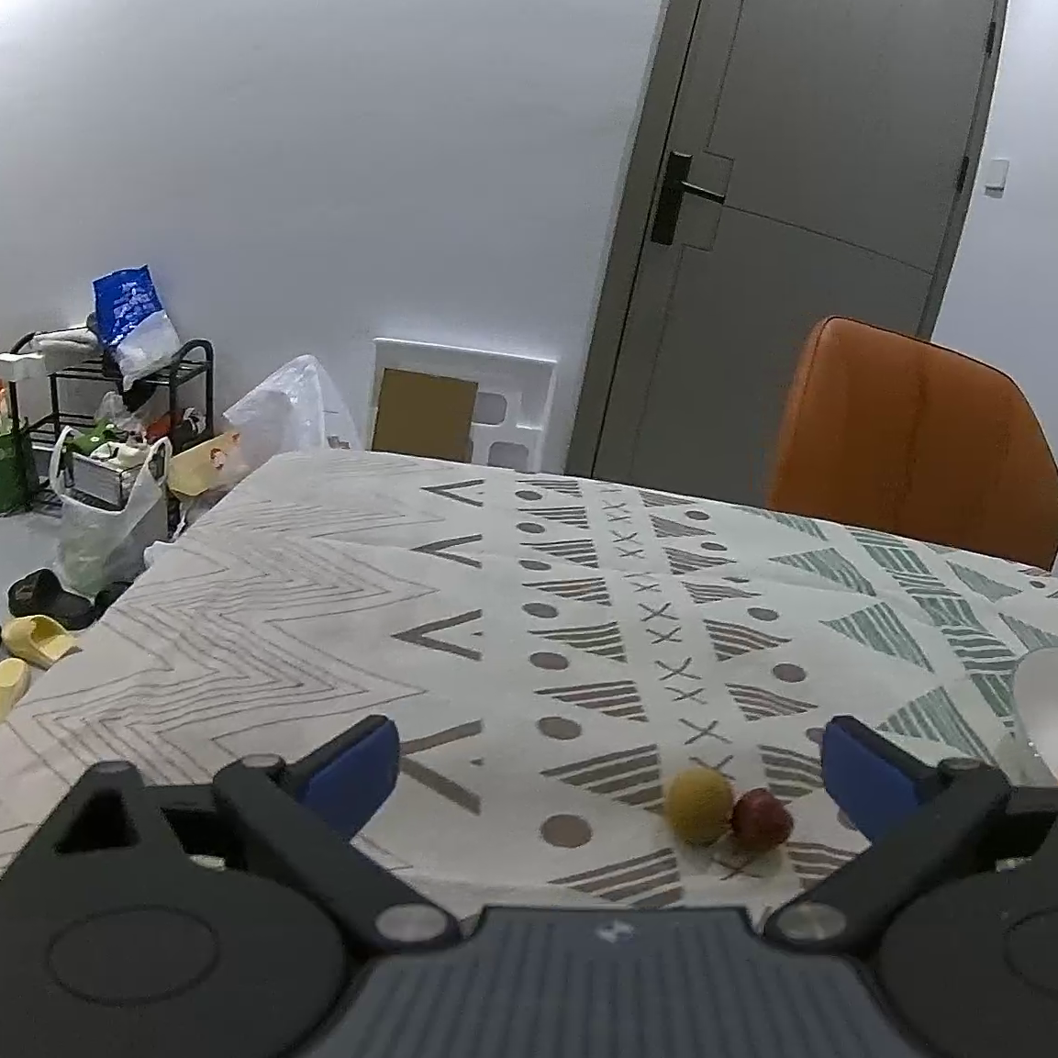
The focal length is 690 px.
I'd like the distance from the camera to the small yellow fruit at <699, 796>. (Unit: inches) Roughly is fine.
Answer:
9
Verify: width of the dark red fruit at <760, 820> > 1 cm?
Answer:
yes
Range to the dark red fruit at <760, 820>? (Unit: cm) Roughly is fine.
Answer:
23
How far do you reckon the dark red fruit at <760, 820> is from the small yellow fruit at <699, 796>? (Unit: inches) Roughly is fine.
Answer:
1
